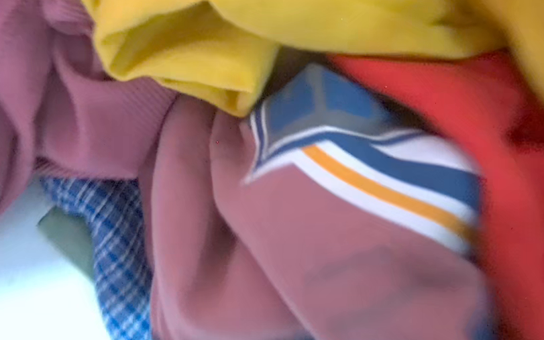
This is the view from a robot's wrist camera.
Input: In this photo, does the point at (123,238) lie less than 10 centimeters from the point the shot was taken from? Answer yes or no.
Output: No.
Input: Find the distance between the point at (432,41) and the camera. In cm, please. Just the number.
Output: 11.2
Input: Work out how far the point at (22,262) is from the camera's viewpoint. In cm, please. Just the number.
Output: 16.9
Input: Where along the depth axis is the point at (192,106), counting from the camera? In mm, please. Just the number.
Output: 141
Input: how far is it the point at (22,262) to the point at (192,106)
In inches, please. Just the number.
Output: 3.8
